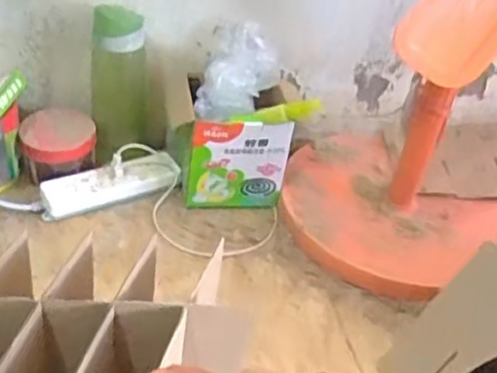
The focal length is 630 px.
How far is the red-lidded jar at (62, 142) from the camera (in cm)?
90.8
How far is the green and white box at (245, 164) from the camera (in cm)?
83.4
